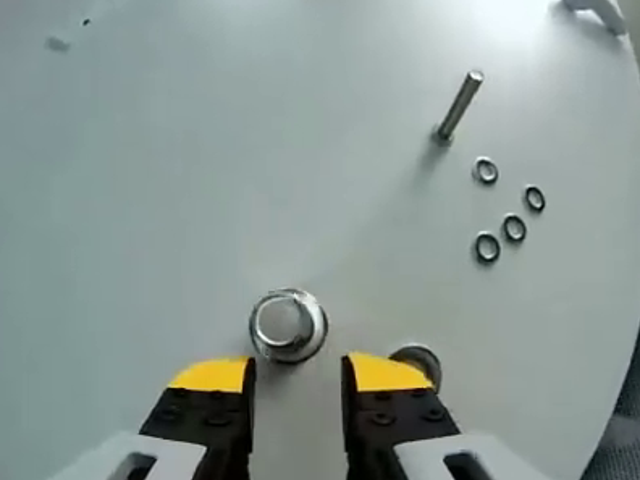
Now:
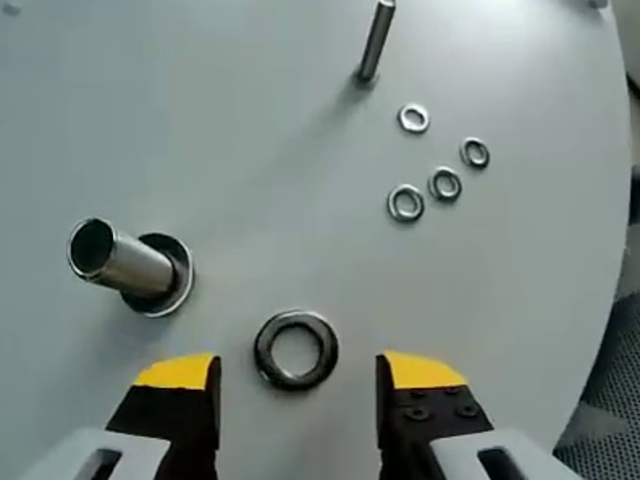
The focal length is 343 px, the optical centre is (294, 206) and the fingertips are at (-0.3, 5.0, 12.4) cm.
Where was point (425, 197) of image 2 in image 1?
[500, 241]
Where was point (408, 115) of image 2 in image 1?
[479, 166]
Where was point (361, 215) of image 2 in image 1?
[452, 260]
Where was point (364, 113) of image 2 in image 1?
[444, 168]
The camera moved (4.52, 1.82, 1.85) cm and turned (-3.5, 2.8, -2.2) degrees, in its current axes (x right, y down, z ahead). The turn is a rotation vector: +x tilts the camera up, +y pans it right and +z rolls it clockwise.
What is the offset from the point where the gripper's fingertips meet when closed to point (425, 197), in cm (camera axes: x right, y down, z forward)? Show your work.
Same point in image 1: (500, 241)
Lens distortion: too large to triangulate
Depth by eye ~ 16.4 cm
Right of the camera ~ 6.6 cm
Down from the camera ~ -0.4 cm
From the fingertips = (right, down, depth) - fingertips = (6.6, -0.4, 16.4) - (-0.3, 5.0, 12.4) = (6.9, -5.4, 4.0) cm
Between the fingers? no
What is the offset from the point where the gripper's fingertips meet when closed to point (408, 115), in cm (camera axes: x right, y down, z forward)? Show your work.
Same point in image 1: (479, 166)
Lens distortion: too large to triangulate
Depth by eye ~ 18.1 cm
Right of the camera ~ 6.4 cm
Down from the camera ~ -5.1 cm
From the fingertips = (right, down, depth) - fingertips = (6.4, -5.1, 18.1) - (-0.3, 5.0, 12.4) = (6.7, -10.1, 5.7) cm
Between the fingers? no
